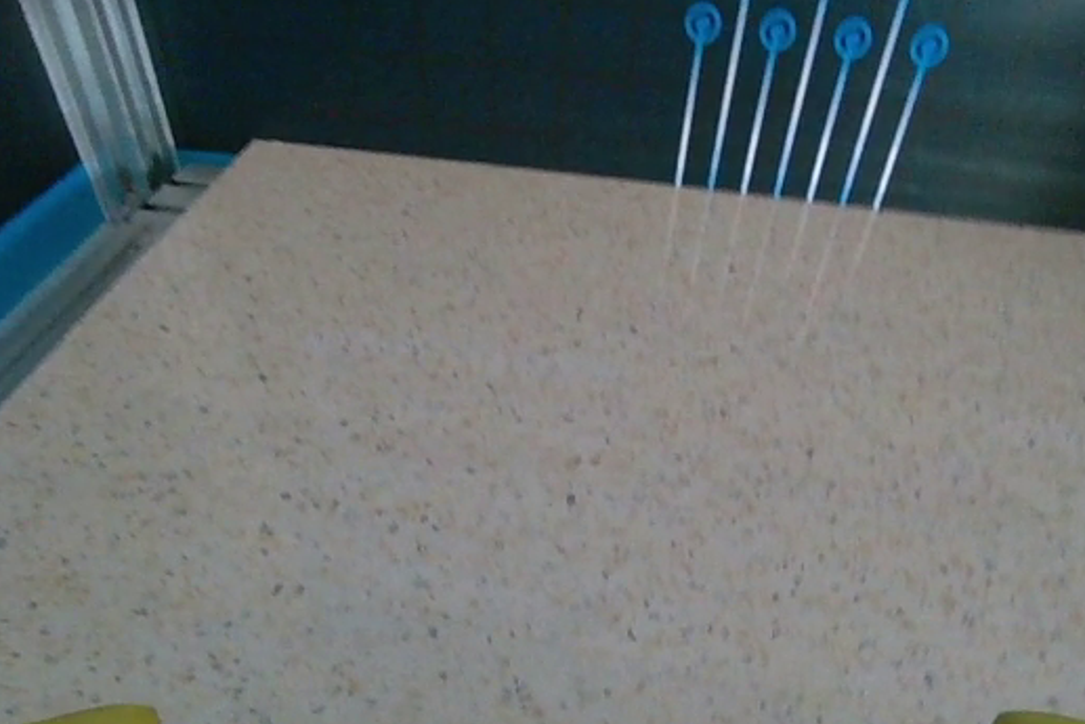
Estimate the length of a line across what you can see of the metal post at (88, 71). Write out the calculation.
Physical span: about 5.4 cm
Opposite edges: (53, 85), (148, 48)
Apparent span = sqrt((148 - 53)^2 + (85 - 48)^2) = 102 px
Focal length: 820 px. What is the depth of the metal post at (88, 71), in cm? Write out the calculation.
Distance from the camera = focal length * physical span / apparent span = 820 * 5.4 / 102 = 43.4 cm
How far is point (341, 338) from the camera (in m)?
0.35
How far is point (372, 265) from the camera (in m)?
0.39
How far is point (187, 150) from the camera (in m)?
0.49
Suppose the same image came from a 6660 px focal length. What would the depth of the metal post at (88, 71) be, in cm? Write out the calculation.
Distance from the camera = focal length * physical span / apparent span = 6660 * 5.4 / 102 = 352.6 cm
